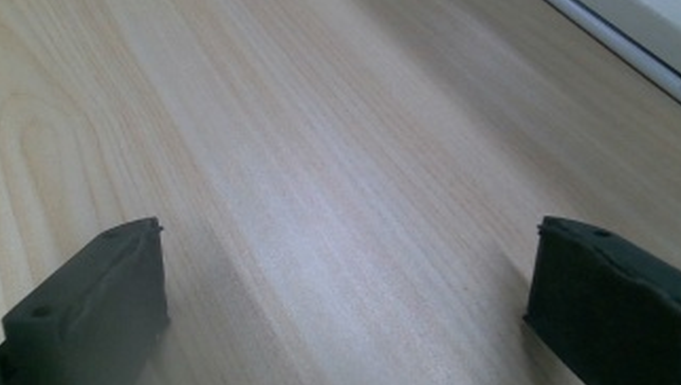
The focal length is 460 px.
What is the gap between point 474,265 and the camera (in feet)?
0.482

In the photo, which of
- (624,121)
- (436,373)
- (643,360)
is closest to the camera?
(643,360)

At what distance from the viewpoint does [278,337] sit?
5.05 inches

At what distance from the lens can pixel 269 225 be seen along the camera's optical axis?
0.147m

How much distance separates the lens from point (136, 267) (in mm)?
80

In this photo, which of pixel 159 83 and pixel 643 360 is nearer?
pixel 643 360

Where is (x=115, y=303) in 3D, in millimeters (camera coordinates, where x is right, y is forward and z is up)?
(-37, 72, -18)

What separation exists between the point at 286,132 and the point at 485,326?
0.093m

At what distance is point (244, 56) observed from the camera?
0.605 feet

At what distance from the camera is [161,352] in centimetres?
11.7

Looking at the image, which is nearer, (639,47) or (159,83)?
(159,83)

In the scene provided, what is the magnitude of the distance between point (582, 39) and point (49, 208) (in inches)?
8.75

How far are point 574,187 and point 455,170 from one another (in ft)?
0.137

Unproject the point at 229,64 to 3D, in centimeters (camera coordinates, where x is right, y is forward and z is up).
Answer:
(-4.5, 18.3, 5.1)

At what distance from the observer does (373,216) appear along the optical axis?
0.501ft

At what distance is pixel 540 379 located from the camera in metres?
0.127

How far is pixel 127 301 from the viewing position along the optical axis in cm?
7.7

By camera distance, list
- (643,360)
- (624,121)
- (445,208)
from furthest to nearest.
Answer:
1. (624,121)
2. (445,208)
3. (643,360)

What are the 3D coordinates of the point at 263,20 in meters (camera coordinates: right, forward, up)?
(-0.034, 0.199, 0.074)

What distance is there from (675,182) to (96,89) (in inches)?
8.41

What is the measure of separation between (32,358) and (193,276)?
0.077 m

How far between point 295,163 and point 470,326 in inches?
3.04

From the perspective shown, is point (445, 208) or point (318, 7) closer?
point (445, 208)
